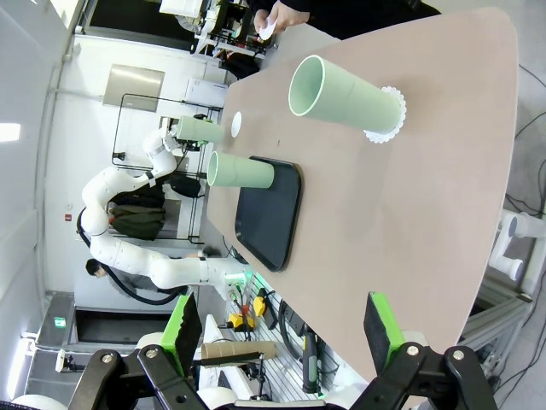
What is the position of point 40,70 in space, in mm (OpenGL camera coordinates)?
(-2826, 1709, -2637)

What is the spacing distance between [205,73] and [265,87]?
12.681ft

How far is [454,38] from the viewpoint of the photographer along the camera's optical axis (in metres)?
0.34

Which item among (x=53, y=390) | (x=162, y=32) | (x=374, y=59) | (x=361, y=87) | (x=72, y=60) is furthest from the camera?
(x=162, y=32)

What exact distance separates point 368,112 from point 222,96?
4.25 m

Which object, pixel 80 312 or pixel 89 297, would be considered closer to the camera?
pixel 89 297

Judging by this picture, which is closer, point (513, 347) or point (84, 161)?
point (513, 347)

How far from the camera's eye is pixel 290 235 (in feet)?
2.27

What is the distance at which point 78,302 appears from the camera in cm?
381.7

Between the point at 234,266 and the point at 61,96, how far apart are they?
13.321 feet

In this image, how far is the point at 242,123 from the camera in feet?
3.44

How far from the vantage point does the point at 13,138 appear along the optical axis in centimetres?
237.8

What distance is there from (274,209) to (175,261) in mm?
544

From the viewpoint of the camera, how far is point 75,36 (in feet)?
10.70

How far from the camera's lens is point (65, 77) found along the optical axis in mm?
3369

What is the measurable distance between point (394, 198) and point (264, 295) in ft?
2.44

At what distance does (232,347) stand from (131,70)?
13.849ft

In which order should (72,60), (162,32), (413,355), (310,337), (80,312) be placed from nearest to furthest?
(413,355), (310,337), (72,60), (162,32), (80,312)

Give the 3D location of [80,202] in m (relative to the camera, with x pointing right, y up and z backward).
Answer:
(-2.867, 0.156, -3.905)

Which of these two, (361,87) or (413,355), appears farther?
(361,87)

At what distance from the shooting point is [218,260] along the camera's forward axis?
1.24 m

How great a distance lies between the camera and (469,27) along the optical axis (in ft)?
1.04

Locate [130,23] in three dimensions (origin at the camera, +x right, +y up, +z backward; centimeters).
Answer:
(-213.4, 277.8, -358.0)
